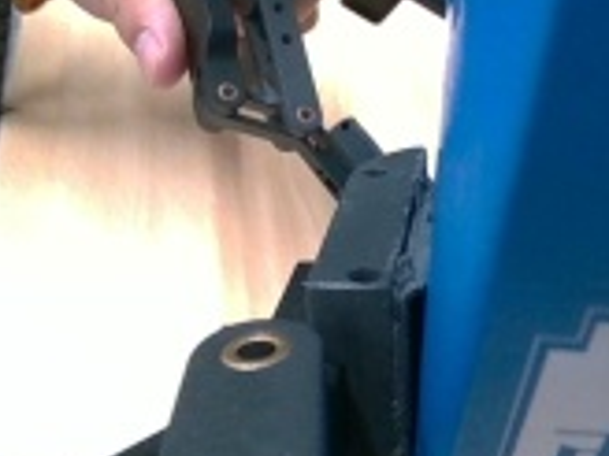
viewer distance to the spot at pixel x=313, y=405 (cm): 7
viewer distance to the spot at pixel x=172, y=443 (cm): 7
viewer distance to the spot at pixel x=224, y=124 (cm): 24
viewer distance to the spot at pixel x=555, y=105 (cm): 4
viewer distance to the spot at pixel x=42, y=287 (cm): 31
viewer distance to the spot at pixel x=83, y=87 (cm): 38
